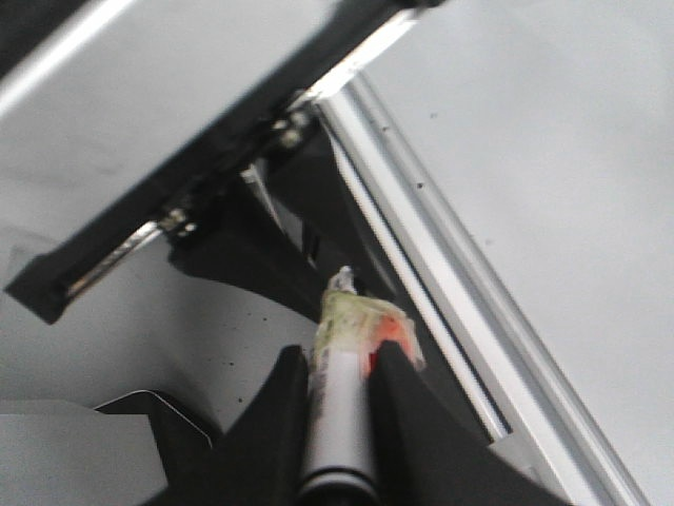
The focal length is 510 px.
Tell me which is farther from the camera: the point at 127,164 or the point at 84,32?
the point at 127,164

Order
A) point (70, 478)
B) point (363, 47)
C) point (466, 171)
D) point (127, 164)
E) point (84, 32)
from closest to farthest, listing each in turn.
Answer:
point (84, 32) → point (127, 164) → point (363, 47) → point (466, 171) → point (70, 478)

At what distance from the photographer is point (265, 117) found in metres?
0.144

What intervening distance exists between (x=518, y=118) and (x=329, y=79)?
13.2 cm

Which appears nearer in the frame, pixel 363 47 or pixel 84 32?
pixel 84 32

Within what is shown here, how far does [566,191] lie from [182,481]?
0.197 meters

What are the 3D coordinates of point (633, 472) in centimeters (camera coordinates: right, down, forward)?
(12.7, 10.0, 22.5)

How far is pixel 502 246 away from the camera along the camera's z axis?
0.872 ft

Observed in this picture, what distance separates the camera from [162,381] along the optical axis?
42.52 inches

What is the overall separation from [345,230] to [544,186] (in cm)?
10.5

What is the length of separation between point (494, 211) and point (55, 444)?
1.813ft

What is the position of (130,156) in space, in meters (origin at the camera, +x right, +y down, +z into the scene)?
(-0.036, -0.015, 0.089)

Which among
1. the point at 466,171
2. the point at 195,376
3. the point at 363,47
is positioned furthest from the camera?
the point at 195,376

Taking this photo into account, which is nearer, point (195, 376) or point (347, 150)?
point (347, 150)

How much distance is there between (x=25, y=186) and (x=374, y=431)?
7.1cm

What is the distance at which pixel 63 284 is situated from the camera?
0.540 feet

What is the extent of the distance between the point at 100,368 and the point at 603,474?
1.059 m

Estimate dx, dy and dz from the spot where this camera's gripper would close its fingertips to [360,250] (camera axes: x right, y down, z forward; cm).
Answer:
(0.6, -2.9, 6.0)

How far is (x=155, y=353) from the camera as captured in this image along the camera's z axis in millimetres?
1110

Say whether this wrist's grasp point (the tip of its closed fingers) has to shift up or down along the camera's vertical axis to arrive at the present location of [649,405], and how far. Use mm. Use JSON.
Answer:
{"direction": "down", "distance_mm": 33}

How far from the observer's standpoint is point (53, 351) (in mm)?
1093

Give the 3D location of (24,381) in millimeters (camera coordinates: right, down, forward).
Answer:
(-641, 282, 1054)

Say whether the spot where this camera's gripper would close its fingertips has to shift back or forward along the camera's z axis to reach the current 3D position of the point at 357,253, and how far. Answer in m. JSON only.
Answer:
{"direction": "forward", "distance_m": 0.060}

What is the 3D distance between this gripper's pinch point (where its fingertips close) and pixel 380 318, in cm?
1.8

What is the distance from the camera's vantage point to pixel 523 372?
29.9 cm

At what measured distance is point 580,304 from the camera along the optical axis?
22.6 centimetres

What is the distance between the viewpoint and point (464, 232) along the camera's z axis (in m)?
0.295
